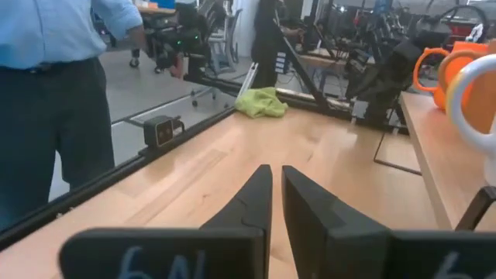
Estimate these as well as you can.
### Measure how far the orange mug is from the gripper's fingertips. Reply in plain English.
Around 273 millimeters to the orange mug.

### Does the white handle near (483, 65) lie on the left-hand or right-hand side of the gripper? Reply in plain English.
I'm going with right.

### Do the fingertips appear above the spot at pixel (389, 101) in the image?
No.

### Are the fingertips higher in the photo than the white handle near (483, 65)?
No.

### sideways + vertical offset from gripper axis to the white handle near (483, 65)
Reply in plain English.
You'd move 137 millimeters right and 44 millimeters up.

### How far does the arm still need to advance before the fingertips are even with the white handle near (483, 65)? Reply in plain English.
About 69 millimeters, forward only.

